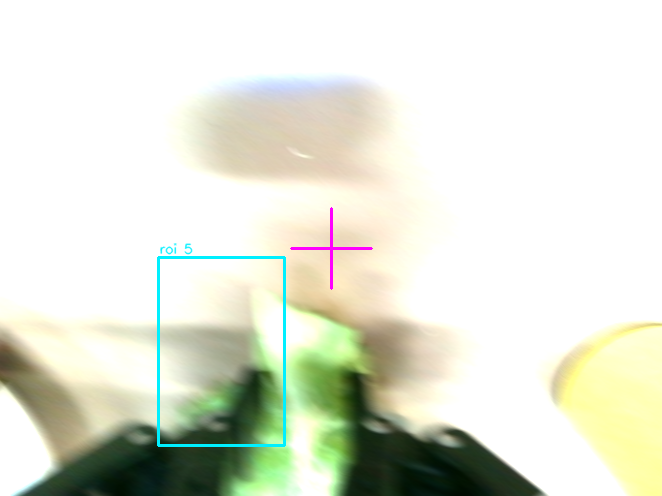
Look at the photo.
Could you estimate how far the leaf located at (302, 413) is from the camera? about 15.3 cm
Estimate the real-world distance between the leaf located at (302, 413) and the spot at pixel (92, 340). about 9.1 cm
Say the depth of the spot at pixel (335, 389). about 15.7 cm
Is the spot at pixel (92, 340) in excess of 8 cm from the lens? yes
